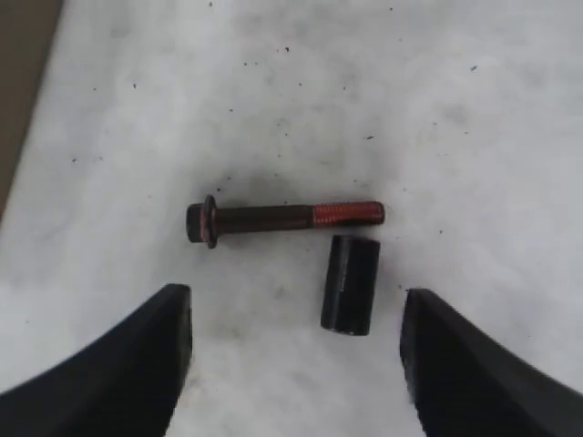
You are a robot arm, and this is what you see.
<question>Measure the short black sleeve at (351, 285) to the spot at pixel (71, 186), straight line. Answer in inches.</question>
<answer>about 4.8in</answer>
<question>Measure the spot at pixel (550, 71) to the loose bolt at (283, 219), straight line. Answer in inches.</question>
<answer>about 4.8in</answer>
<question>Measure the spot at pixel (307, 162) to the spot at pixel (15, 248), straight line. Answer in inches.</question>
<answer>about 4.9in</answer>
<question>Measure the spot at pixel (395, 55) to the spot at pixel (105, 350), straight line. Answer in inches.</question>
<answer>about 6.1in</answer>
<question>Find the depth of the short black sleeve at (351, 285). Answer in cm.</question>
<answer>about 16.4cm</answer>
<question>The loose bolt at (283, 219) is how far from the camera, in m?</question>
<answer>about 0.170m</answer>
